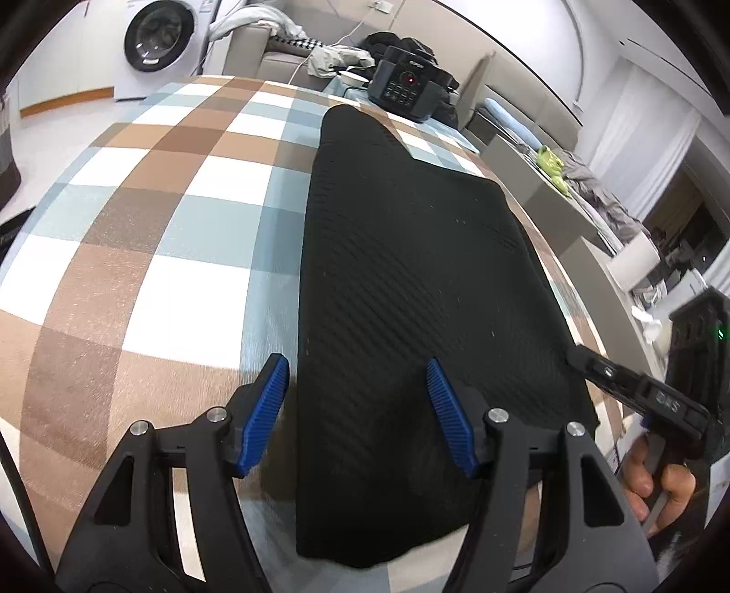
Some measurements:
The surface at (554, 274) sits 38.3 cm from the camera.
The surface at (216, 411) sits 7.4 cm from the camera.
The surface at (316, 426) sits 10.5 cm from the camera.
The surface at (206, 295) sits 14.9 cm from the camera.
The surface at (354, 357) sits 12.4 cm from the camera.
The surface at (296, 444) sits 12.2 cm from the camera.
